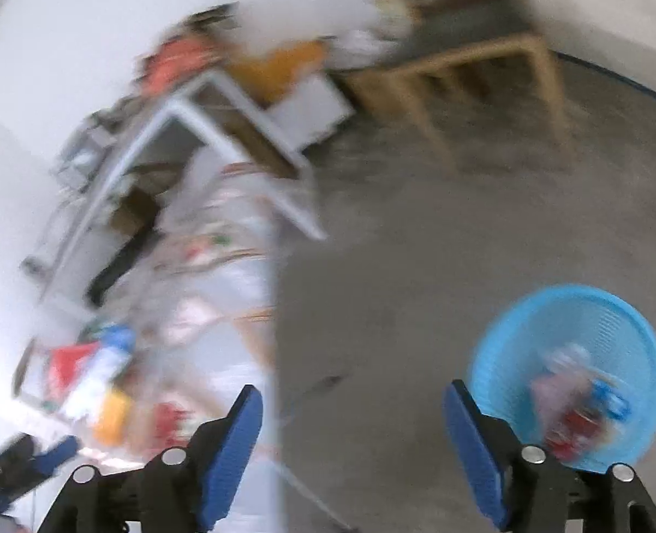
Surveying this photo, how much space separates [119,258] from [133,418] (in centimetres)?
134.2

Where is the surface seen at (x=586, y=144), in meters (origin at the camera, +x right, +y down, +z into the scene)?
(0.697, -0.366, 0.681)

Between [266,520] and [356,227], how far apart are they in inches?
37.63

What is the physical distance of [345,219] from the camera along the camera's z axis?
116.6 cm

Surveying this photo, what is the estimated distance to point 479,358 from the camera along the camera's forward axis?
0.379 meters

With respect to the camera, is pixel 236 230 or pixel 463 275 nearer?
pixel 236 230

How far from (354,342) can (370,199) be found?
54.4 cm

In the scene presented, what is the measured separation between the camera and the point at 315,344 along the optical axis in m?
0.900

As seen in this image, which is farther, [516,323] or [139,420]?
[516,323]

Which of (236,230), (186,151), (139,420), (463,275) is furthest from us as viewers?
(186,151)

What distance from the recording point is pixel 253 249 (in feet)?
1.551

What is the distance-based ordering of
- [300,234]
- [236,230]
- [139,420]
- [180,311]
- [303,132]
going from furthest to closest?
[303,132], [300,234], [236,230], [180,311], [139,420]

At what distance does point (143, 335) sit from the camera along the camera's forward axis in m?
0.403

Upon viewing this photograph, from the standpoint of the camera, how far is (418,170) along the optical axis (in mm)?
1069

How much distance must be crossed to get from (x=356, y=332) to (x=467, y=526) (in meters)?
0.530

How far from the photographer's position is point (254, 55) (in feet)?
5.750

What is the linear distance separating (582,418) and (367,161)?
1186 mm

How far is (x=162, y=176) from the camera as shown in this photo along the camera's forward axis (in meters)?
2.080

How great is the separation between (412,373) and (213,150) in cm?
133.4

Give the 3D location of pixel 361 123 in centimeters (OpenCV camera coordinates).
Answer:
(15.7, -73.6, 160.4)

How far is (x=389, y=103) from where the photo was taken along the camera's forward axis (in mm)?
1334

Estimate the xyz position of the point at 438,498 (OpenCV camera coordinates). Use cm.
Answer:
(19.2, 40.4, 46.5)
